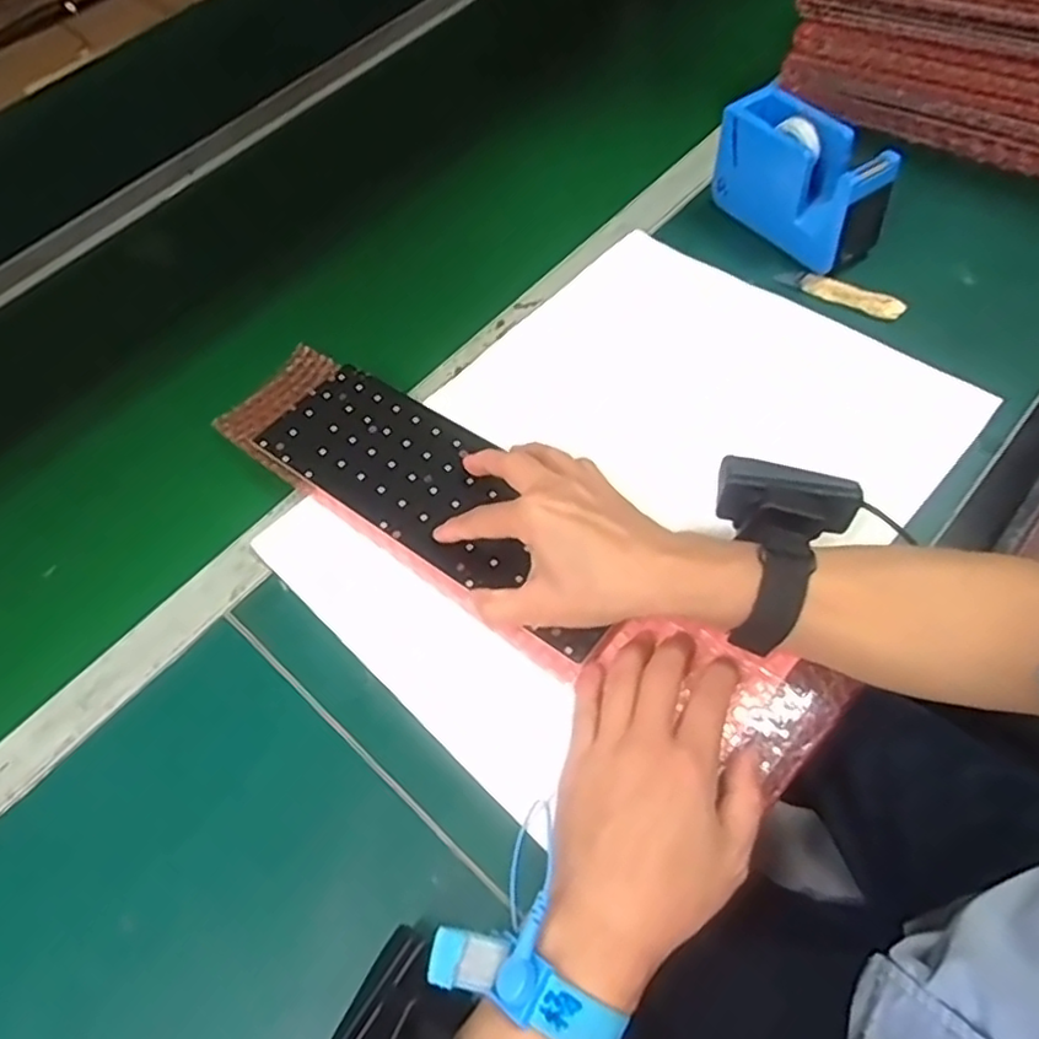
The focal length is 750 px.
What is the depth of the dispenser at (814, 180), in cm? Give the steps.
Opposite edges: (719, 134), (882, 225)
Real span ~ 13.7 cm
Span in pixels = sqrt((882 - 719)**2 + (225 - 134)**2) = 187 px
Depth = focal length * real span / span in pixels = 750 * 13.7 / 187 = 54.9 cm
